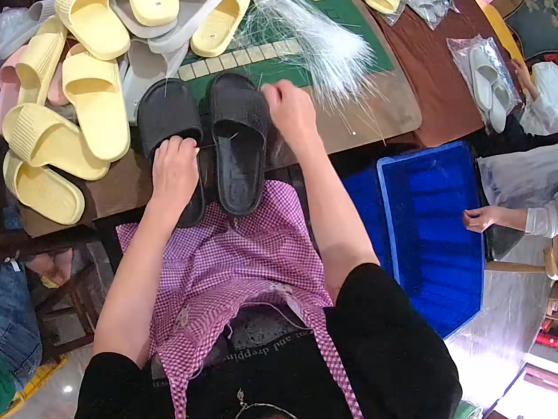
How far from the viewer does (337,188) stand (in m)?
0.41

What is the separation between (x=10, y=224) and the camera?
0.37 metres

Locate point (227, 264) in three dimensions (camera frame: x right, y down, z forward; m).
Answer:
(-0.096, 0.106, 0.507)

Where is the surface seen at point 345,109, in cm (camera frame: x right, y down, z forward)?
(15.0, -20.8, 54.8)

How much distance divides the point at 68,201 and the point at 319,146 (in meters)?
0.47

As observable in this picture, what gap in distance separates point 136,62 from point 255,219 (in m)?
0.41

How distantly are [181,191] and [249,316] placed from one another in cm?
21.1

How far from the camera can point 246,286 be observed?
1.465ft

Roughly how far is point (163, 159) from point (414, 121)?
22.73 inches

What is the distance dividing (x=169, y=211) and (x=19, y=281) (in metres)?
0.51

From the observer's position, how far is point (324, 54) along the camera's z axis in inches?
20.67

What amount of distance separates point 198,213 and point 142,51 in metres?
0.36

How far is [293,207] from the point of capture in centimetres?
54.8

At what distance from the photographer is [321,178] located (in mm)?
405

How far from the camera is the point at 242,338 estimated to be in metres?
0.28

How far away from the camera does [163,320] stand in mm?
424

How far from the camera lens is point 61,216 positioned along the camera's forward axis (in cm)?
40.1

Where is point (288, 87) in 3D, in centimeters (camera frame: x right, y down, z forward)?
(2.2, -19.0, 40.1)
